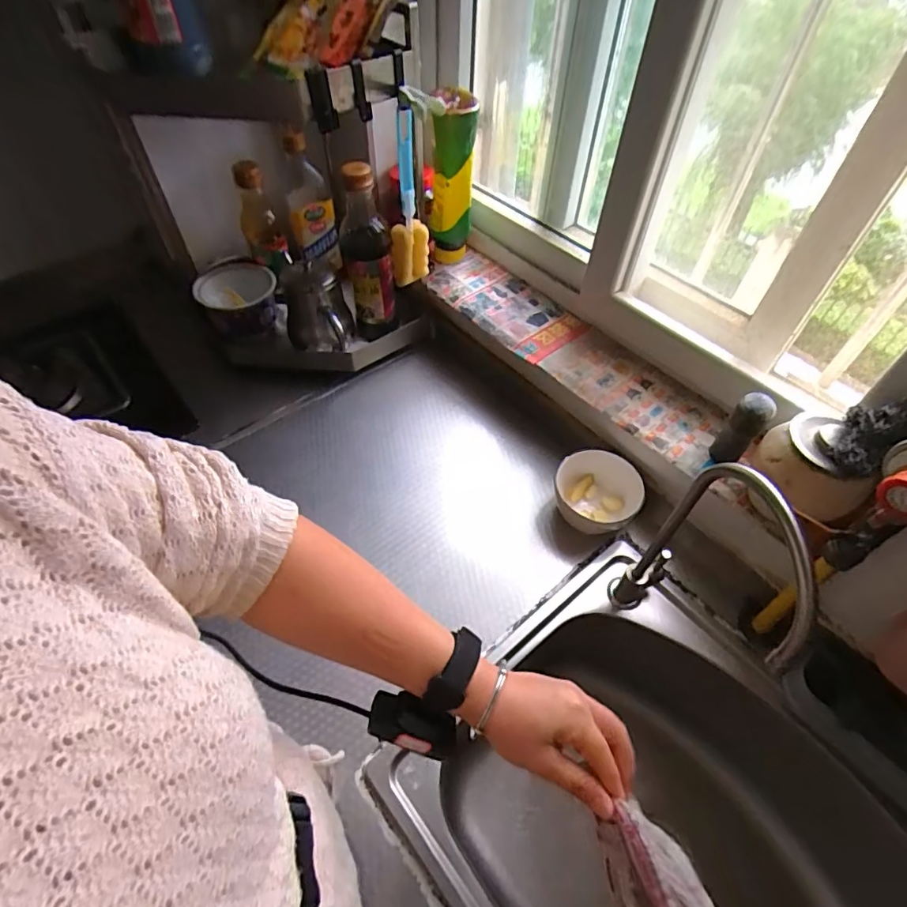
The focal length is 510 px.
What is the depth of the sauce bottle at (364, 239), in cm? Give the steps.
Edges: (350, 161), (379, 337)
True size across the view ~ 27.1 cm
Size in the image = sqrt((379 - 350)**2 + (337 - 161)**2) = 178 px
Distance = focal length * true size / size in the image = 510 * 27.1 / 178 = 77.6 cm
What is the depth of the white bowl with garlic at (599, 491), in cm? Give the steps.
Edges: (554, 493), (645, 493)
True size across the view ~ 12.2 cm
Size in the image = 645 - 554 = 91 px
Distance = focal length * true size / size in the image = 510 * 12.2 / 91 = 68.4 cm
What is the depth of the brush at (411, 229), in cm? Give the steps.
Edges: (401, 107), (412, 283)
True size across the view ~ 24.0 cm
Size in the image = sqrt((412 - 401)**2 + (283 - 107)**2) = 176 px
Distance = focal length * true size / size in the image = 510 * 24.0 / 176 = 69.5 cm
